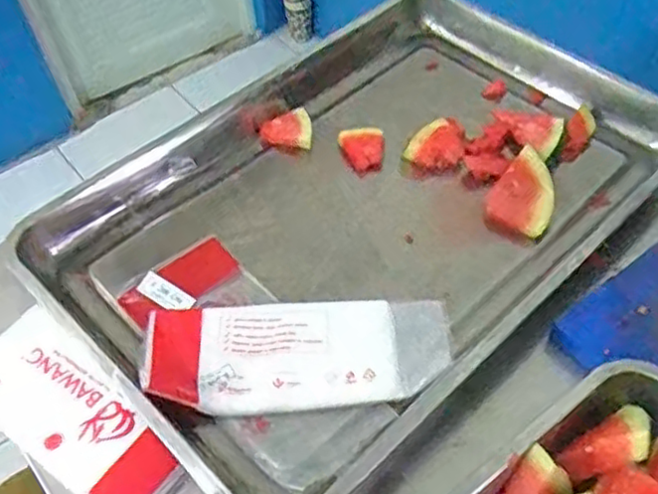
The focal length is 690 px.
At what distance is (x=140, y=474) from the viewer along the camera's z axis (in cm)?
52.7

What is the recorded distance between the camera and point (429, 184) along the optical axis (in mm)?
731

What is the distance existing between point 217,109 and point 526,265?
1.195ft

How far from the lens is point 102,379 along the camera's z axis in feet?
1.90

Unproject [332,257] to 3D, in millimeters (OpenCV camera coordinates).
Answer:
(3, 11, 659)

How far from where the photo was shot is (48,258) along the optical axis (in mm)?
643

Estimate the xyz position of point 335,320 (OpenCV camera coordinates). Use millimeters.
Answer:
(6, 65, 603)

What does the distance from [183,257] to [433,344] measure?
0.824ft

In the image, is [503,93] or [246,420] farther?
[503,93]

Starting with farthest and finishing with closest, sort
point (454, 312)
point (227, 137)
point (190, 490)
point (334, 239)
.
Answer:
point (227, 137) > point (334, 239) > point (454, 312) > point (190, 490)

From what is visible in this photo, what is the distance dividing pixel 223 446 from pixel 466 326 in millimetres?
230

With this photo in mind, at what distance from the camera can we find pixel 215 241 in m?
0.67

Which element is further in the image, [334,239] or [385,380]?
[334,239]

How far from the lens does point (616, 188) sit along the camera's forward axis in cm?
68.5

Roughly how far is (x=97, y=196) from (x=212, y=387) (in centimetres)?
25.4

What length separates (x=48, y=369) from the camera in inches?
23.28

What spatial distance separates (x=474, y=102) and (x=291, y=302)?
346mm

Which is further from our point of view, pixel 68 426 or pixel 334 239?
pixel 334 239

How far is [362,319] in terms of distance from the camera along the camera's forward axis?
60.4cm

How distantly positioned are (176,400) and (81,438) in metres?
0.08

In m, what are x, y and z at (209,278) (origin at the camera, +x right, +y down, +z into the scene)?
(-0.113, 0.030, 0.650)

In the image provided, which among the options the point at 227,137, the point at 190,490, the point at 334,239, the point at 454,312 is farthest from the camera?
the point at 227,137

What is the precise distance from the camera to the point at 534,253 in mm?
645
